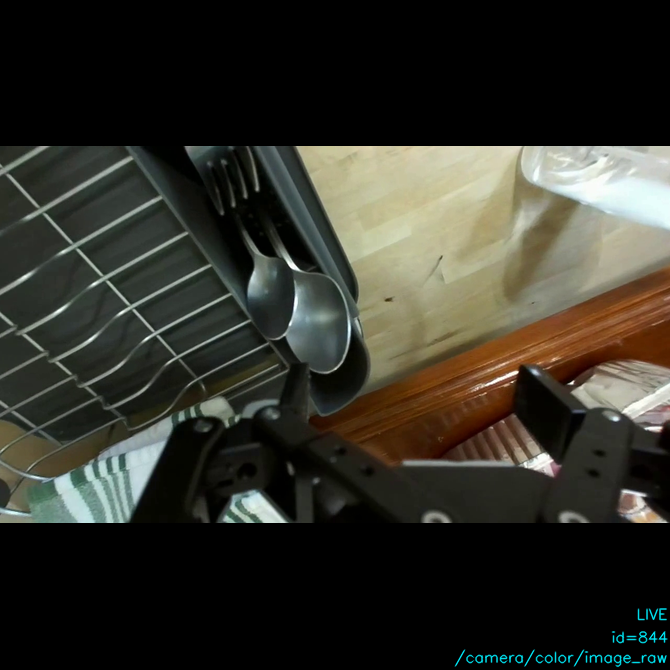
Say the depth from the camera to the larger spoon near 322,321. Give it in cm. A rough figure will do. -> 21
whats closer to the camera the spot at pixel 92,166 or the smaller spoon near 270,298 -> smaller spoon near 270,298
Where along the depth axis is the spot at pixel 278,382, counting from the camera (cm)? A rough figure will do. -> 35
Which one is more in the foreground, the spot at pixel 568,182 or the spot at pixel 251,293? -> spot at pixel 251,293
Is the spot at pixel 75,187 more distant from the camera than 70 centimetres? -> No
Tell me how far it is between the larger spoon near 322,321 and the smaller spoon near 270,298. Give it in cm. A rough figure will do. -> 3
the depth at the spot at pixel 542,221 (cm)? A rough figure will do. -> 40
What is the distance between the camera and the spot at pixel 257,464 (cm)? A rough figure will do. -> 11
